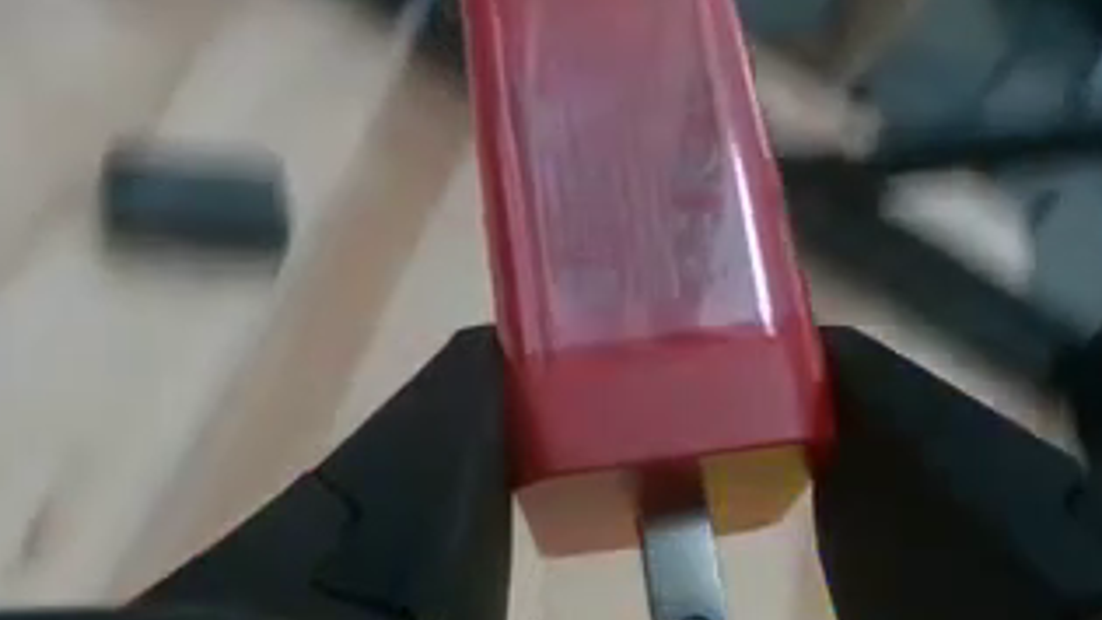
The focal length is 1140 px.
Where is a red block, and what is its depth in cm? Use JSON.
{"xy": [655, 327], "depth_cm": 9.5}
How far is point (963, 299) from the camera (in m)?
0.63
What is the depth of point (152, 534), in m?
0.32
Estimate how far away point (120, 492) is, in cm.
32.3
